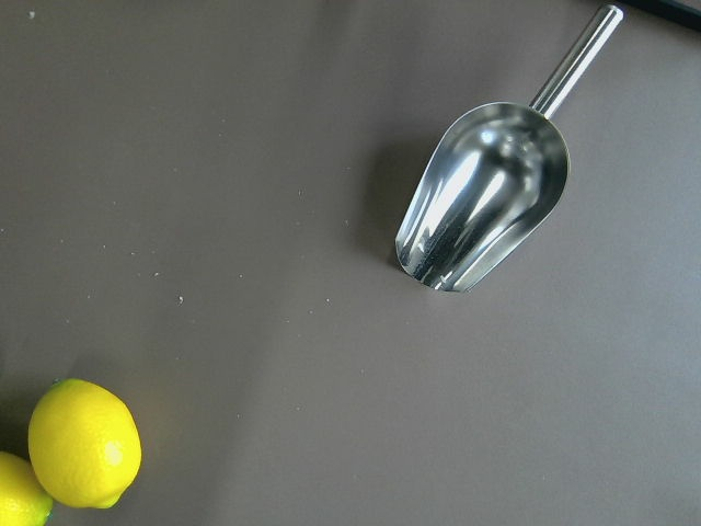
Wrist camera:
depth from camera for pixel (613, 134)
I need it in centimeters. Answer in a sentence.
In this image, the depth of pixel (613, 134) is roughly 41.4 cm.
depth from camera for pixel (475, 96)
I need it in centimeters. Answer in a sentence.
In this image, the depth of pixel (475, 96) is roughly 41.2 cm.
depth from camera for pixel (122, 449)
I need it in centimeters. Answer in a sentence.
In this image, the depth of pixel (122, 449) is roughly 33.9 cm.
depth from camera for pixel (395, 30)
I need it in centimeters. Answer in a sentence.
In this image, the depth of pixel (395, 30) is roughly 41.2 cm.
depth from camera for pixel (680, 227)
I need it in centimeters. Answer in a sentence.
In this image, the depth of pixel (680, 227) is roughly 41.3 cm.
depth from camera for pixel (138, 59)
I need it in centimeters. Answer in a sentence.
In this image, the depth of pixel (138, 59) is roughly 40.1 cm.
